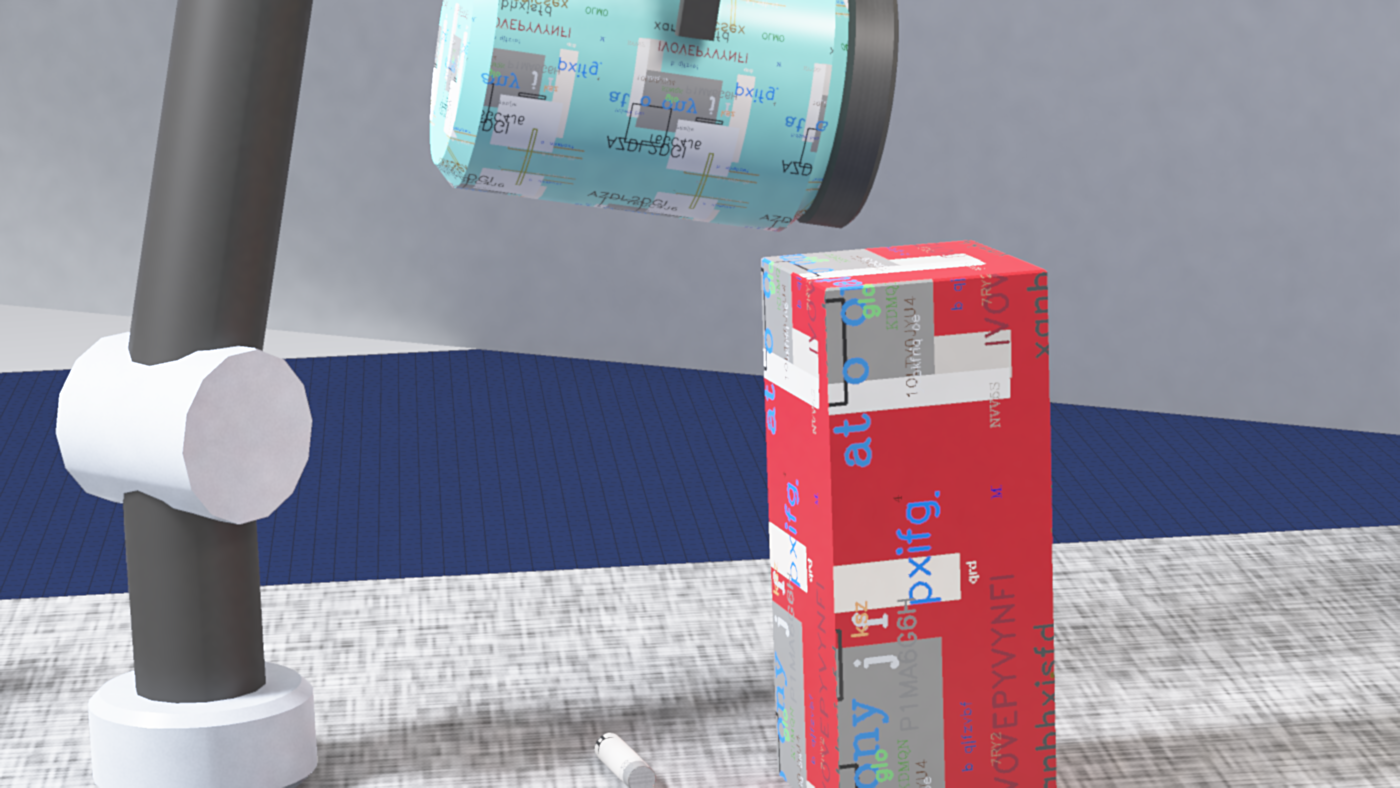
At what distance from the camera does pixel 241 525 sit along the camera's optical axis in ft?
4.44

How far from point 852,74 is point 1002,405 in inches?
9.42

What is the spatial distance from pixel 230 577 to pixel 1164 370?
13.284 ft

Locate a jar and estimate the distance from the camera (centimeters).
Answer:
(668,106), 106.1 centimeters

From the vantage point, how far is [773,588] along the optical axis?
4.421 feet

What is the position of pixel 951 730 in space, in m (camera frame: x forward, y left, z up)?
(1.301, -0.085, -0.114)

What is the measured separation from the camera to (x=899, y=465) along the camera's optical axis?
1278mm

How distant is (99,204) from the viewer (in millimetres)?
6385

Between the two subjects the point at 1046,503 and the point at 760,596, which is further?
the point at 760,596

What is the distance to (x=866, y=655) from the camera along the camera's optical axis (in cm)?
128.7

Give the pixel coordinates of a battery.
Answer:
(624, 762)

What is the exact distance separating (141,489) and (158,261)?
8.0 centimetres

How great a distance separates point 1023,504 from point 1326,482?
11.953 ft

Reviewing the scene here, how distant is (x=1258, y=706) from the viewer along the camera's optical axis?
1.43 m

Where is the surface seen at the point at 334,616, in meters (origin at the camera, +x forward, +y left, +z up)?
(1.608, 0.153, -0.093)

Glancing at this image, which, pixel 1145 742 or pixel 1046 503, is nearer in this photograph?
pixel 1046 503

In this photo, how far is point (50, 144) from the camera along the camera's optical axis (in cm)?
642.3

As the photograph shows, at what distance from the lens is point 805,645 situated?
1.32 m

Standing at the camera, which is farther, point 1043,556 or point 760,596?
point 760,596
